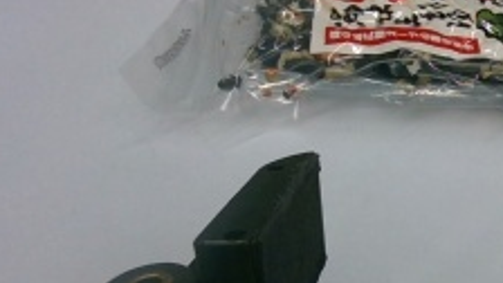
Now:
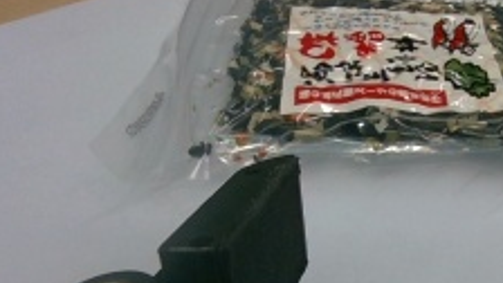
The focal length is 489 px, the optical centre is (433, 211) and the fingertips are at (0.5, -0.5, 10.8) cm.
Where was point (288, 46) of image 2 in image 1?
out of view
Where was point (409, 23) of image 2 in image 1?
out of view
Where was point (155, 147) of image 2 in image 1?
[183, 80]
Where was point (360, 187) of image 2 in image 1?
[390, 129]
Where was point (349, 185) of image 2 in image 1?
[379, 126]
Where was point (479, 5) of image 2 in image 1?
out of view
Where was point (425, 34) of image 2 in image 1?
out of view
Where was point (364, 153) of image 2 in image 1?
[396, 95]
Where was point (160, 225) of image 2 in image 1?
[190, 161]
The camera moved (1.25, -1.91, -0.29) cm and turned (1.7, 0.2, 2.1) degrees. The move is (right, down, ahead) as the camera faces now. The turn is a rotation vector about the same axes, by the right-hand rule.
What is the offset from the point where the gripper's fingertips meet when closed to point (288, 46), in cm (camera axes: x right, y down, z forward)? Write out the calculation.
In image 1: out of view, so can't triangulate
Depth ~ 27.0 cm
Right of the camera = (x - centre x) * depth / focal length = (288 - 433) * 27.0 / 489 = -8.0 cm
Down from the camera = (y - centre y) * depth / focal length = (46 - 211) * 27.0 / 489 = -9.1 cm
From the fingertips = (right, down, depth) - fingertips = (-8.0, -9.1, 27.0) - (0.5, -0.5, 10.8) = (-8.5, -8.6, 16.2) cm
Between the fingers? no
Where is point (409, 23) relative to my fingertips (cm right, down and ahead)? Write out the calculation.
In image 1: out of view, so can't triangulate
Depth ~ 29.9 cm
Right of the camera = (x - centre x) * depth / focal length = (409 - 433) * 29.9 / 489 = -1.5 cm
Down from the camera = (y - centre y) * depth / focal length = (23 - 211) * 29.9 / 489 = -11.5 cm
From the fingertips = (right, down, depth) - fingertips = (-1.5, -11.5, 29.9) - (0.5, -0.5, 10.8) = (-2.0, -11.0, 19.1) cm
Between the fingers? no
